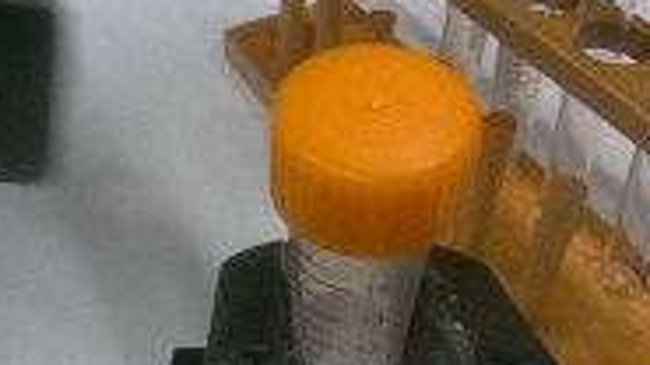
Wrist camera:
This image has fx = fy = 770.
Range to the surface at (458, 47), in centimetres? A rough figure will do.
Roughly 29 cm.
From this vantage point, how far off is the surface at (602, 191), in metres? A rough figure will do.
Roughly 0.31 m.
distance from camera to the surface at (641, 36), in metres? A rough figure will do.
Roughly 0.23 m.
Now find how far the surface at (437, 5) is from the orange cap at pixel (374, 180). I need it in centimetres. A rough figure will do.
Roughly 36 cm.
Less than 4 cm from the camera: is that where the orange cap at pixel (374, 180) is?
No.
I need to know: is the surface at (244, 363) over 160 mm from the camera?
No.
